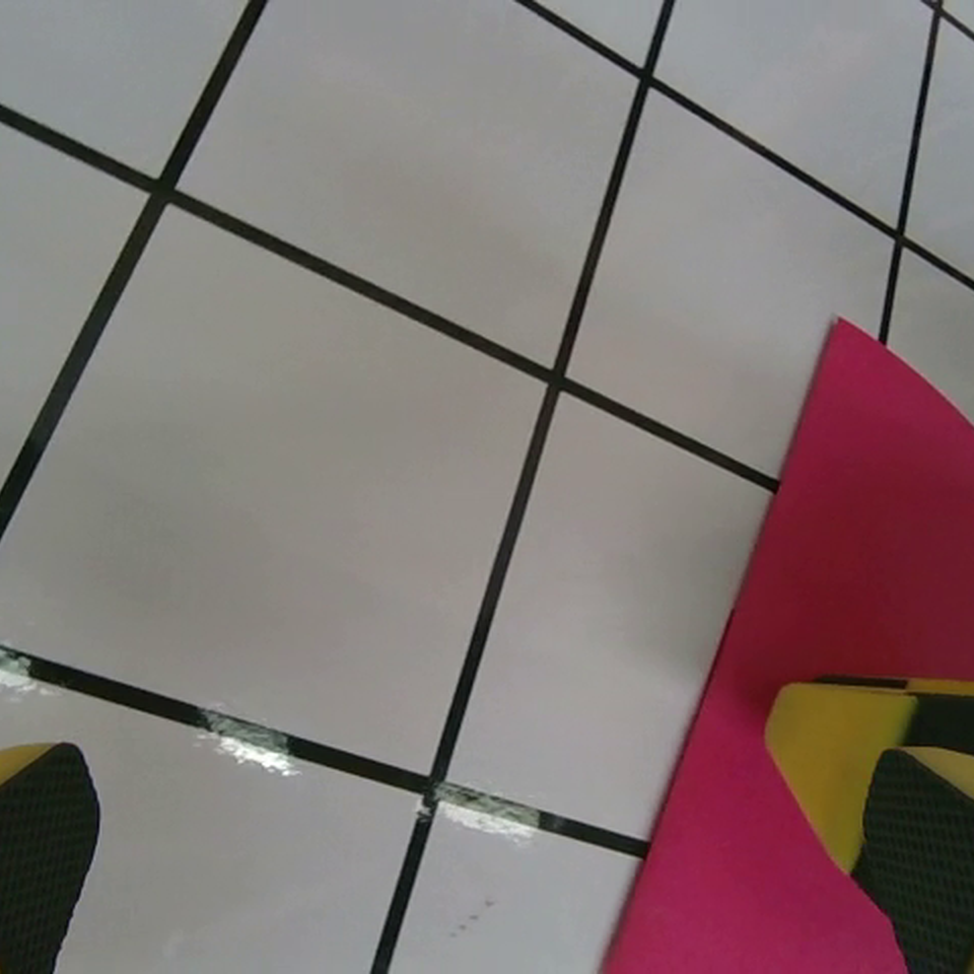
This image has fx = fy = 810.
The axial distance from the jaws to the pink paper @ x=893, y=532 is 13.6 centimeters.
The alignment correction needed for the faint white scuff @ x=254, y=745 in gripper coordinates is 4.5 centimeters left and 4.4 centimeters down.
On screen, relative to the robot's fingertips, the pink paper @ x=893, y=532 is higher.
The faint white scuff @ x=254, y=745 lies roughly 8.1 centimeters from the fingertips.
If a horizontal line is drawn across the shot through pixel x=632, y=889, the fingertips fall above it.
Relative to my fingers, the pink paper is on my right.
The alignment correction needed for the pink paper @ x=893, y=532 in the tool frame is 12.2 centimeters right and 4.2 centimeters down.
